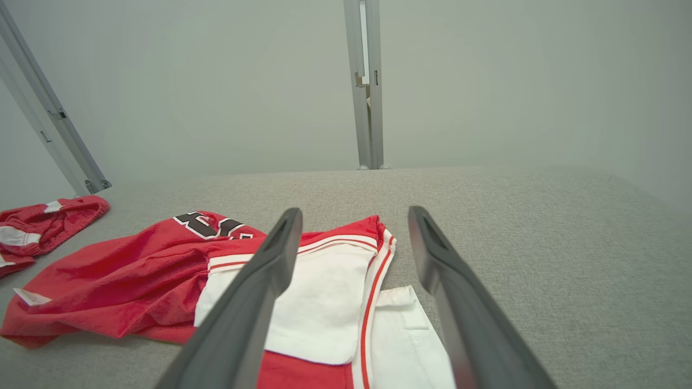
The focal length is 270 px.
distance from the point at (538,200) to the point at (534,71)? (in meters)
Just about 0.430 m.
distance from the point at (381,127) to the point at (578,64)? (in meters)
Just about 0.471 m.
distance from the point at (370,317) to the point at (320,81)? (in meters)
Just about 0.625 m.
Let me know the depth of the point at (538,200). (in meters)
That's 0.356 m.
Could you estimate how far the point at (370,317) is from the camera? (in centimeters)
Maybe 22.2 cm.
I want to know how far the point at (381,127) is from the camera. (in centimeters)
Somewhere near 73.8 cm.
